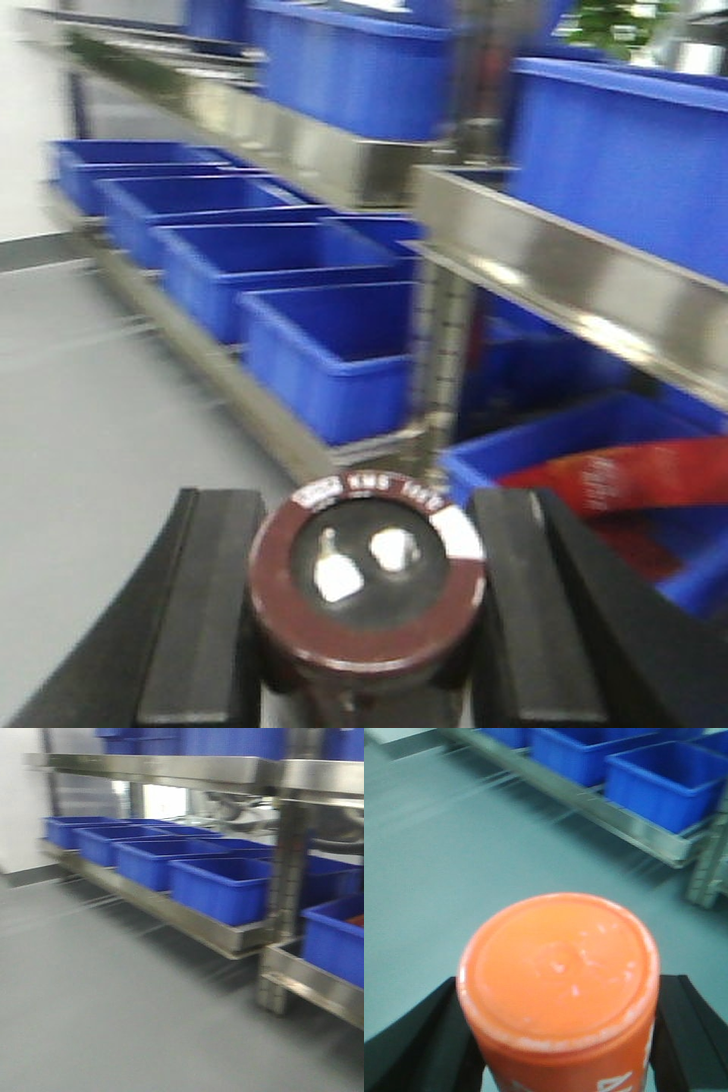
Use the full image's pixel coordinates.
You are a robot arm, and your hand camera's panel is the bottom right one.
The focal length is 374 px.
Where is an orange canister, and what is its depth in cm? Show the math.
Location: (557, 970)
Endpoints: (457, 992), (658, 992)
Span in the image = 658 - 457 = 201 px
Physical span: about 5.0 cm
Depth = focal length * physical span / span in the image = 374 * 5.0 / 201 = 9.3 cm
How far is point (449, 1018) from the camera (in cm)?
10.4
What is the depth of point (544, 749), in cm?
155.0
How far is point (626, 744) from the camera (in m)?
1.538
